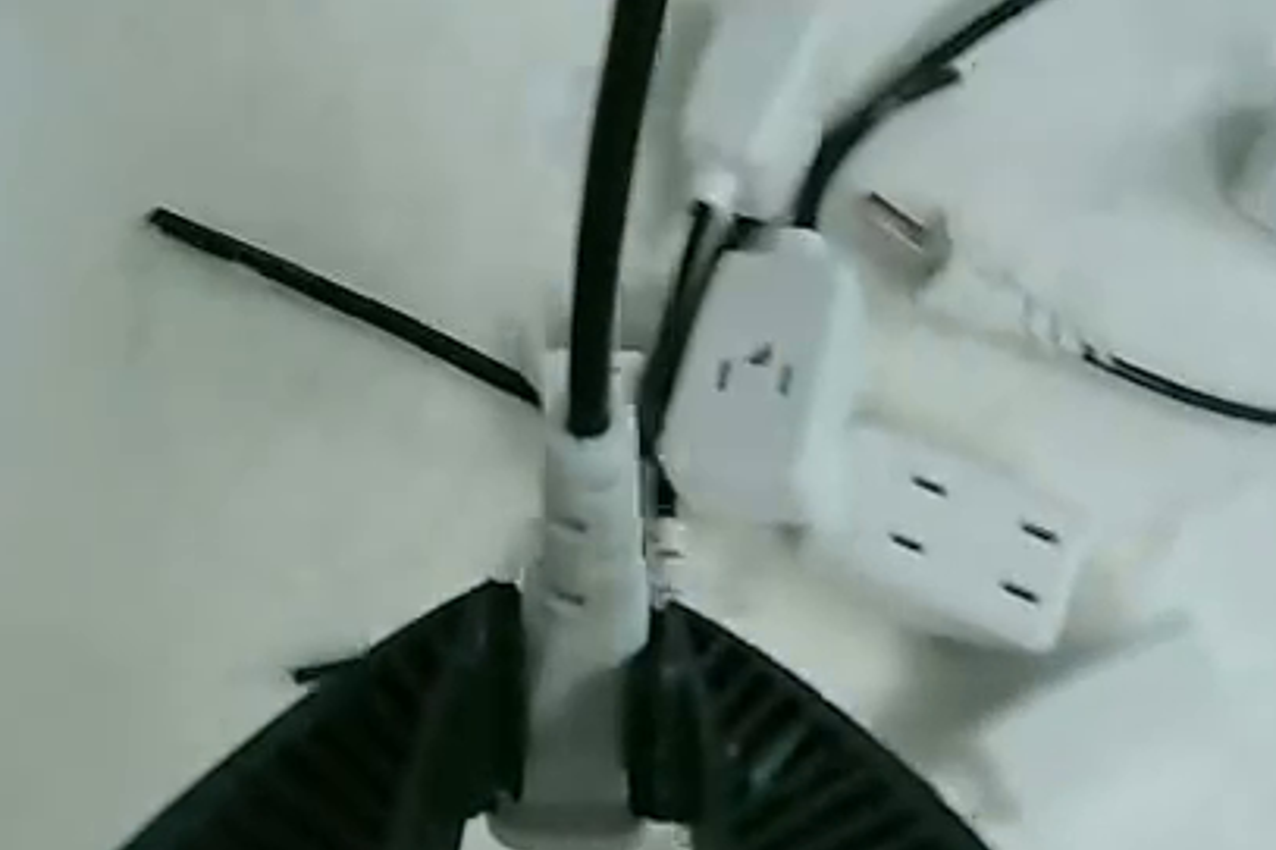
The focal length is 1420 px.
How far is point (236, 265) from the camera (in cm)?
28.3
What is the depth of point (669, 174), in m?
0.298
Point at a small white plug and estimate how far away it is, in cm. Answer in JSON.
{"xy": [757, 92], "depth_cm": 29.9}
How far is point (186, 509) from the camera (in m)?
0.268
